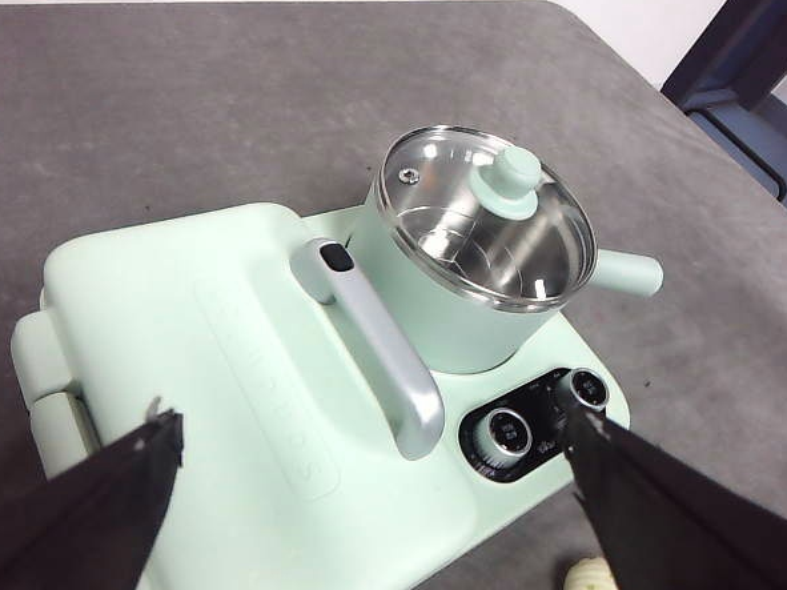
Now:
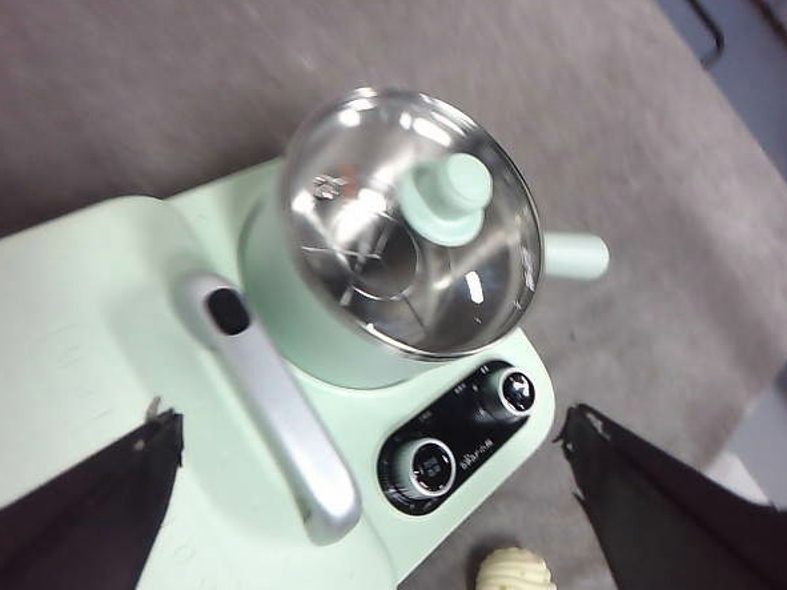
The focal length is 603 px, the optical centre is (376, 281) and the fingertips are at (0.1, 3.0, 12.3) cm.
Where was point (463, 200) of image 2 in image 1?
[519, 175]
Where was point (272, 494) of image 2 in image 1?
[368, 412]
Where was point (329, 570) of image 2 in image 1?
[419, 480]
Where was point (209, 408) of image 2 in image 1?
[321, 343]
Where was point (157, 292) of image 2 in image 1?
[282, 262]
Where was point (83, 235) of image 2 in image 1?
[228, 222]
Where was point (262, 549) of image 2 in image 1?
[361, 451]
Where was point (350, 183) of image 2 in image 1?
[430, 210]
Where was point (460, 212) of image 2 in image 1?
[517, 187]
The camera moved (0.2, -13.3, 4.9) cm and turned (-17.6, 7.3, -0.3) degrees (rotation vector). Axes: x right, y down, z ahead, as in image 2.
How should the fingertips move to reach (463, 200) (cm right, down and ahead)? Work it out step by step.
Same point in image 1: (519, 175)
Lens distortion: small
Without the rotation = (519, 175) rotated by (17.6, -7.3, 0.3) degrees = (451, -28)
Disparity in y = -28 − 200 = -228 px
Pixels from centre = -28 − 281 = -309 px
Depth = (focal length × move down − pixels from centre × move ahead) ÷ disparity = (603 × (-13.3) − (-309) × 4.9) ÷ (-228) = (-8019.9 − (-1514.1)) ÷ (-228) = -6505.8 ÷ (-228) = 28.5 cm
Right of the camera = (x − centre x) × depth ÷ focal length = (463 − 376) × 28.5 ÷ 603 = 4.1 cm
Down from the camera = (y − centre y) × depth ÷ focal length = (200 − 281) × 28.5 ÷ 603 = -3.8 cm
Offset = (right, down, depth) − fingertips = (4.1, -3.8, 28.5) − (0.1, 3.0, 12.3) = (4.0, -6.8, 16.2) cm
Between the fingers? no
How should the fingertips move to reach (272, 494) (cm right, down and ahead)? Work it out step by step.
Same point in image 1: (368, 412)
Lens distortion: small
Without the rotation = (368, 412) rotated by (17.6, -7.3, 0.3) degrees = (291, 224)
Disparity in y = 224 − 494 = -270 px
Pixels from centre = 224 − 281 = -57 px
Depth = (focal length × move down − pixels from centre × move ahead) ÷ disparity = (603 × (-13.3) − (-57) × 4.9) ÷ (-270) = (-8019.9 − (-279.3)) ÷ (-270) = -7740.6 ÷ (-270) = 28.7 cm
Right of the camera = (x − centre x) × depth ÷ focal length = (272 − 376) × 28.7 ÷ 603 = -4.9 cm
Down from the camera = (y − centre y) × depth ÷ focal length = (494 − 281) × 28.7 ÷ 603 = 10.1 cm
Offset = (right, down, depth) − fingertips = (-4.9, 10.1, 28.7) − (0.1, 3.0, 12.3) = (-5.0, 7.1, 16.4) cm
Between the fingers? no
